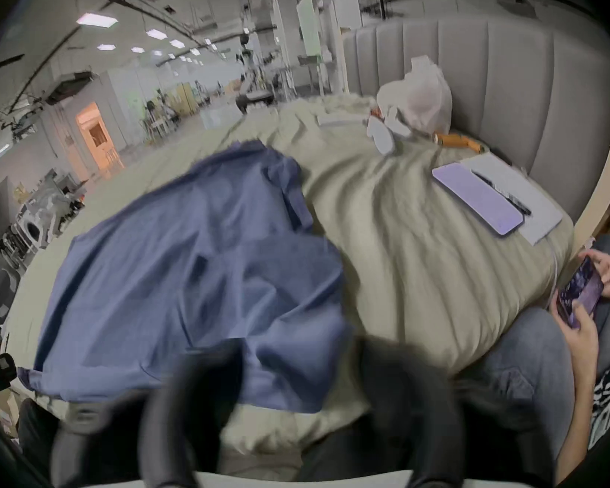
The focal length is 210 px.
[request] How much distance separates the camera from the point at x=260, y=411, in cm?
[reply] 13.4 cm.
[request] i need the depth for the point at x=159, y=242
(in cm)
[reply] 28.5 cm.
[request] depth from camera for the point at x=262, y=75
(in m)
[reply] 3.159 m.
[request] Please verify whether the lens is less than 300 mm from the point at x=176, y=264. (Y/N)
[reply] Y.
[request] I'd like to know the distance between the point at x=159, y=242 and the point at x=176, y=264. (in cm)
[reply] 7.9 cm.
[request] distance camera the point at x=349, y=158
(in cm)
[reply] 36.8 cm.
